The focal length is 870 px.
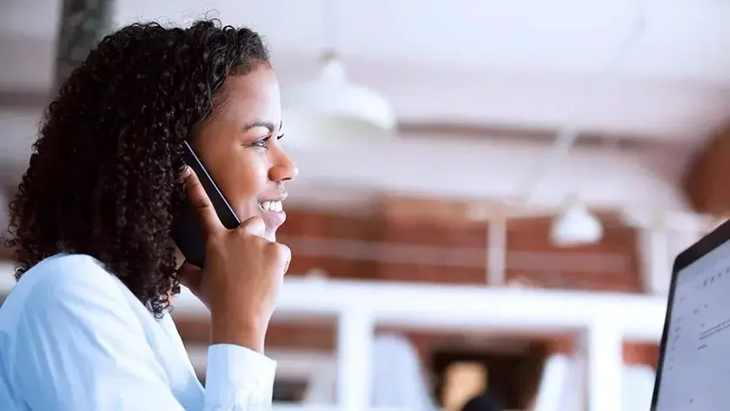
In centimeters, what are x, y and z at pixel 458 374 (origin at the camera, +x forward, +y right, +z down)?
(829, 90, 162)

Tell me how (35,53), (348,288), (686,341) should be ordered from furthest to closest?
(35,53), (348,288), (686,341)

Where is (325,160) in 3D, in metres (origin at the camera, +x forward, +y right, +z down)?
(6.39, -0.29, -0.33)

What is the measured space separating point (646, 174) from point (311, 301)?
14.0 ft

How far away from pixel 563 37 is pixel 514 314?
2049 mm

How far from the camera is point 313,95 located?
2434 mm

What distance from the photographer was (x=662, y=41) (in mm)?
4555

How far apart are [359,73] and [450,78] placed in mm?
543

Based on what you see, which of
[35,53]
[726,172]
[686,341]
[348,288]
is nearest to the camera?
[686,341]

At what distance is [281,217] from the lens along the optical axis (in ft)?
3.53

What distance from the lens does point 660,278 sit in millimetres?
6328

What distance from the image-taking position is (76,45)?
2.75m

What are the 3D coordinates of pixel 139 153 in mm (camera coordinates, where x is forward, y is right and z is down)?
(920, -240, -55)

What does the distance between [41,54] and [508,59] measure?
267cm

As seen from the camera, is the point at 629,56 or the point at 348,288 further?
the point at 629,56

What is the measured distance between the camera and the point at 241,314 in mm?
889

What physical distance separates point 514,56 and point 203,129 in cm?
394

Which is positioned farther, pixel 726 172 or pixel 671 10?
pixel 726 172

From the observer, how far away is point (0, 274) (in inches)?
112

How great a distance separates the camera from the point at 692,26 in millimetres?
4359

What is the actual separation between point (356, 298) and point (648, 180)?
4227 millimetres

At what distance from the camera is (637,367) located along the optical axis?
363 cm

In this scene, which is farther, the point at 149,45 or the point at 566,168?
the point at 566,168
